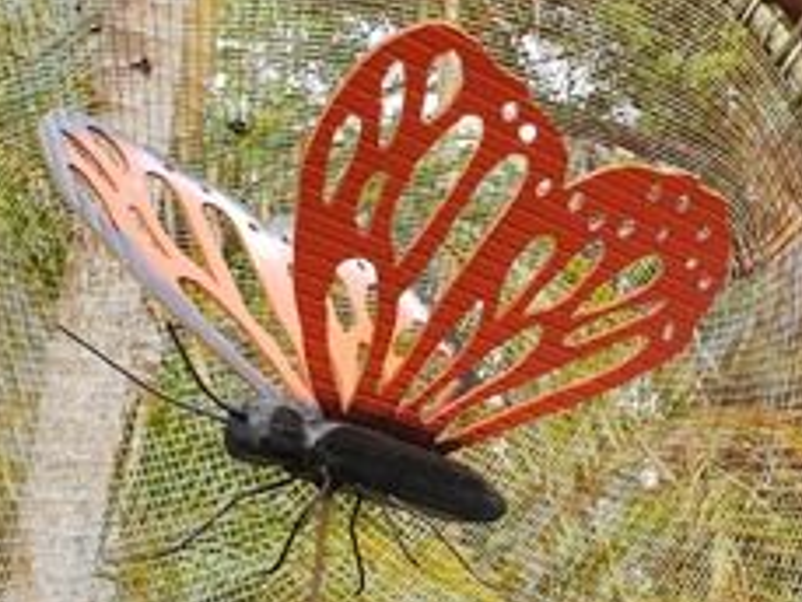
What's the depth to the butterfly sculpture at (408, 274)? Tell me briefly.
That's 2.38 m.
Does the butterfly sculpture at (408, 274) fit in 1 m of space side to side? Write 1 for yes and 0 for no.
1
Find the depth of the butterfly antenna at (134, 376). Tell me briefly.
It's 2.68 m away.
